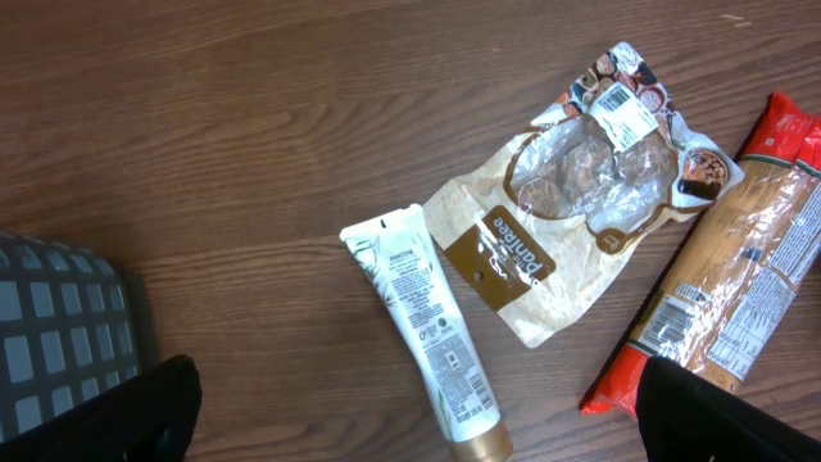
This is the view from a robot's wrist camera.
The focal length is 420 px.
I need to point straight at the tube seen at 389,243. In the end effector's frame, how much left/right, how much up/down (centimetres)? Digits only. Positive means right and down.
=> (-1.9, 8.8)
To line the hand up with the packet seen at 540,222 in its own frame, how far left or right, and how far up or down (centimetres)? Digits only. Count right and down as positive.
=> (10.3, 6.8)
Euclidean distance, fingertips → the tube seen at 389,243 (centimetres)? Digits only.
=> 25.2
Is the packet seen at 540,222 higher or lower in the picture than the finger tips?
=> higher
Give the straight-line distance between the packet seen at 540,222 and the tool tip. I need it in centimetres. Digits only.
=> 26.5
